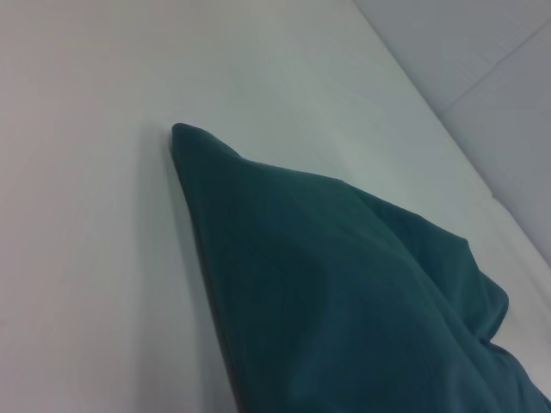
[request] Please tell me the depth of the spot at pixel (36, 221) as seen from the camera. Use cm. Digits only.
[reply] 20.9
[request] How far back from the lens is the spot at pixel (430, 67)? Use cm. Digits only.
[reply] 101.6
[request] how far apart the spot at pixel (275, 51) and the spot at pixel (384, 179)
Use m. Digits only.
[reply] 0.180
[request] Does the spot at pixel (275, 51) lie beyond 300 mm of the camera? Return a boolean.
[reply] True
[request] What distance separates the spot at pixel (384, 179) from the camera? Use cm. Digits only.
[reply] 54.1
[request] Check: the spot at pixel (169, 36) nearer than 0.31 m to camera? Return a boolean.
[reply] False
